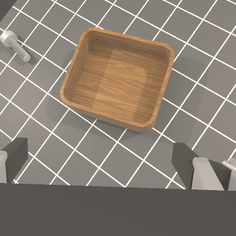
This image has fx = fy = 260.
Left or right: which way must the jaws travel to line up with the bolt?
It's left for the bolt.

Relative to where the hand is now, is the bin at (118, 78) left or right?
I'd say right.

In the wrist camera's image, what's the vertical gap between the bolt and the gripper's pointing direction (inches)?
Target offset 2.4 inches up.

